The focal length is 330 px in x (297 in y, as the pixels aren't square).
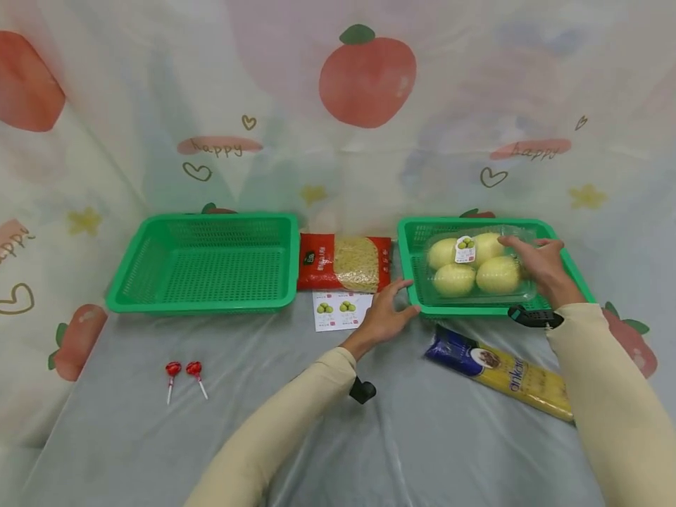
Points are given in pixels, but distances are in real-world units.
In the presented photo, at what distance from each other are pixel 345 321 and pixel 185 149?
489 mm

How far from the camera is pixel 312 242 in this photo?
30.61 inches

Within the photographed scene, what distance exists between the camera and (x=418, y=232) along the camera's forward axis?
0.767m

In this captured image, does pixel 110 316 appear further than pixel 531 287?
Yes

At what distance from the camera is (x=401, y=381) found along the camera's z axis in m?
0.611

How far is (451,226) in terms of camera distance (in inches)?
29.29

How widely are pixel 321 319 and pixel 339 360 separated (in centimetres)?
23.6

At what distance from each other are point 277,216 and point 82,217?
379mm

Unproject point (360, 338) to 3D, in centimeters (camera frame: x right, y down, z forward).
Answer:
(3.5, 14.5, 50.4)

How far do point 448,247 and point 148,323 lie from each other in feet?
2.124

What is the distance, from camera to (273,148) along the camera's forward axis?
2.023 ft

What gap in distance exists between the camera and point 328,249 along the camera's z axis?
771 millimetres

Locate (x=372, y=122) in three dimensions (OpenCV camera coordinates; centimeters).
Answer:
(6.0, -25.4, 57.3)

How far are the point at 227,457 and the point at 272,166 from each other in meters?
0.535

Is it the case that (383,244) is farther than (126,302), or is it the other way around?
(383,244)

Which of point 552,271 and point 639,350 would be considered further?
point 639,350

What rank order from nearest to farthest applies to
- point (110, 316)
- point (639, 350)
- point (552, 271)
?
point (552, 271) < point (639, 350) < point (110, 316)

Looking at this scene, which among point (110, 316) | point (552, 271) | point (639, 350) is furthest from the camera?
point (110, 316)

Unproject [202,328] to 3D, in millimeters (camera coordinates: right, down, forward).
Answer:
(-279, 173, 672)

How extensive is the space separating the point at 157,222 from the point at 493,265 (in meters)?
0.704

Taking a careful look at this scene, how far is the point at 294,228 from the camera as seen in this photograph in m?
0.719

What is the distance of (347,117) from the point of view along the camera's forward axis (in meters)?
0.559

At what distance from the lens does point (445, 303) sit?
0.689 m
